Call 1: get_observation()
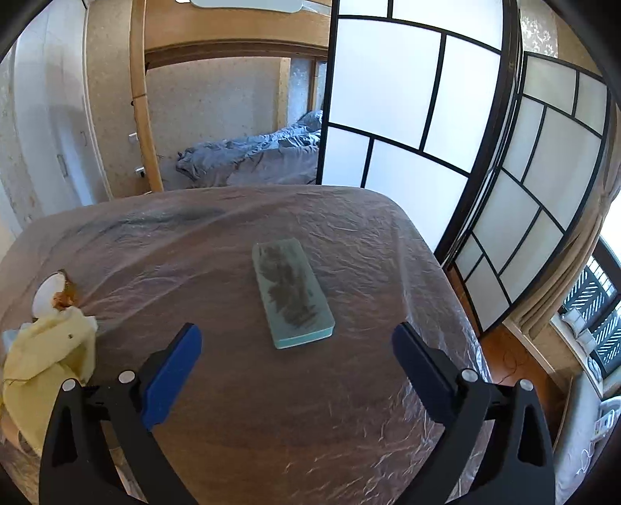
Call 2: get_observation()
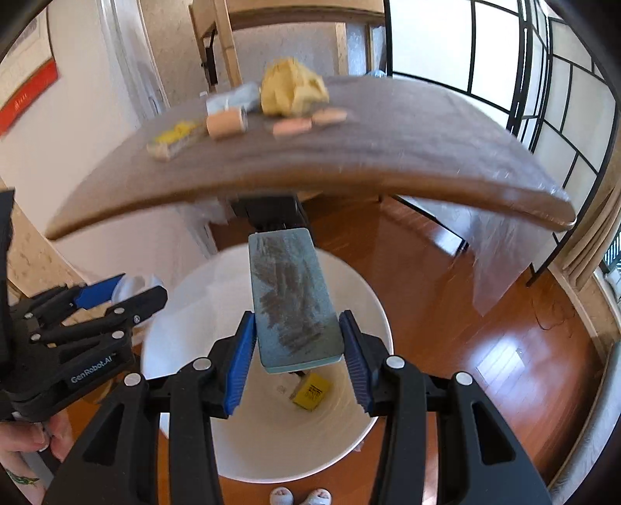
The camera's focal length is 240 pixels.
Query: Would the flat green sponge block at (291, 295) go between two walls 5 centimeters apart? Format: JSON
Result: {"estimate": true}
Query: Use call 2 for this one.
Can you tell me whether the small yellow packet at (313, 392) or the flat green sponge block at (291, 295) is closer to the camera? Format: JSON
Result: {"estimate": "flat green sponge block"}
